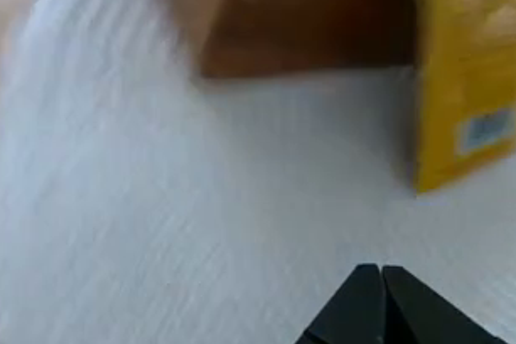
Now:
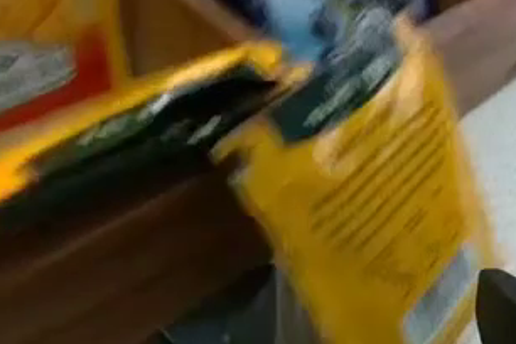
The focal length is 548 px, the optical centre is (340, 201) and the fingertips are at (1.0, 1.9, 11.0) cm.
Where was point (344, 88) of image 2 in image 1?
out of view
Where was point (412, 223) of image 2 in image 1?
[496, 66]
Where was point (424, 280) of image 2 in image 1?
[481, 108]
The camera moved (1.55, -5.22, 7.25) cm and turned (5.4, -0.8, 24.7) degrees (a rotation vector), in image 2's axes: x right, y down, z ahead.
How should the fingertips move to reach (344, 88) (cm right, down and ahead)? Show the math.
Same point in image 1: out of view, so can't triangulate
Estimated depth ≈ 10.5 cm
Right of the camera = (x - centre x) * depth / focal length = (344 - 340) * 10.5 / 548 = 0.1 cm
Down from the camera = (y - centre y) * depth / focal length = (88 - 201) * 10.5 / 548 = -2.2 cm
Offset = (right, down, depth) - fingertips = (0.1, -2.2, 10.5) - (1.0, 1.9, 11.0) = (-0.9, -4.1, -0.5) cm
Between the fingers? no
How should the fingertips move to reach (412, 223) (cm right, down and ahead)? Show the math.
Same point in image 1: (496, 66)
Lens distortion: small
Corrected for the turn = (496, 66) rotated by (-5.4, 0.8, -24.7) degrees = (442, 65)
Shift in y = 65 - 223 = -158 px
Pixels from centre = 65 - 201 = -136 px
Depth = (focal length * move down - pixels from centre * move ahead) / shift = (548 * (-5.22) - (-136) * 7.25) / (-158) = (-2860.56 - (-986)) / (-158) = -1874.56 / (-158) = 11.9 cm
Right of the camera = (x - centre x) * depth / focal length = (412 - 340) * 11.9 / 548 = 1.6 cm
Down from the camera = (y - centre y) * depth / focal length = (223 - 201) * 11.9 / 548 = 0.5 cm
Offset = (right, down, depth) - fingertips = (1.6, 0.5, 11.9) - (1.0, 1.9, 11.0) = (0.6, -1.4, 0.9) cm
Between the fingers? maybe
